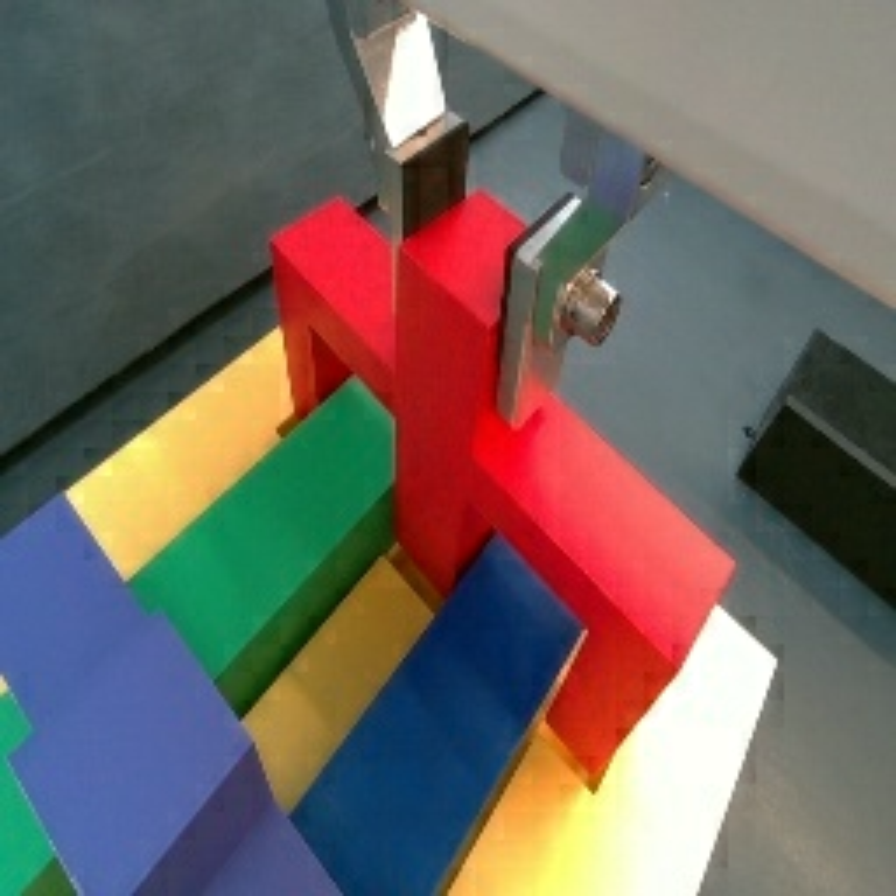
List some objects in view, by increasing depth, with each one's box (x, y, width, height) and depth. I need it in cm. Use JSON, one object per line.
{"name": "blue block", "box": [10, 616, 260, 280], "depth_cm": 9.6}
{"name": "blue block", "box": [0, 497, 144, 231], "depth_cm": 14.1}
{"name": "blue block", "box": [290, 539, 291, 357], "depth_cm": 14.2}
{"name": "green block", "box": [130, 382, 266, 332], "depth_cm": 16.8}
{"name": "yellow board", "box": [452, 609, 322, 287], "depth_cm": 17.2}
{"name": "yellow board", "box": [245, 560, 185, 252], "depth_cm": 17.7}
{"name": "yellow board", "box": [66, 329, 224, 249], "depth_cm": 20.8}
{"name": "black block", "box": [738, 332, 158, 270], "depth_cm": 27.6}

